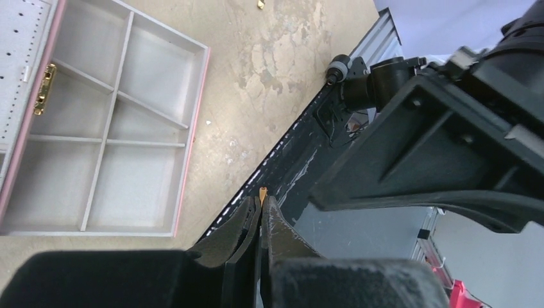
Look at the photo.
(1) Does the gap between the lens and the point at (160,106) exceed 130mm? (yes/no)
Solution: Yes
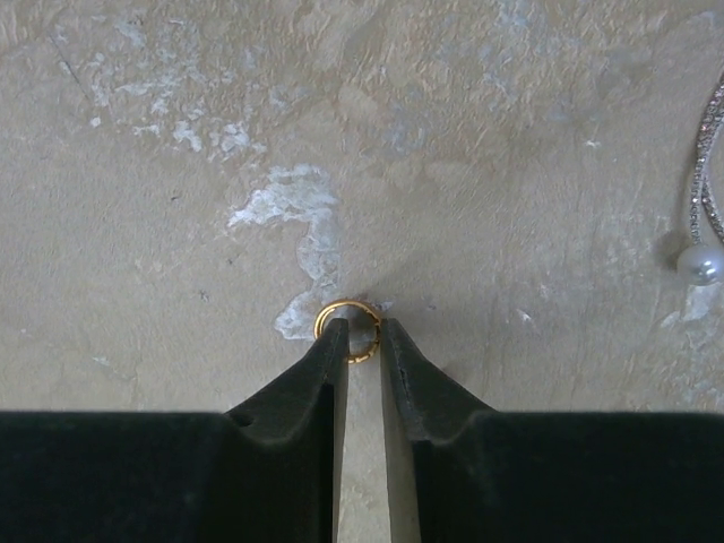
(2) Does the gap between the lens and the point at (358,265) exceed 60mm? (yes/no)
Solution: Yes
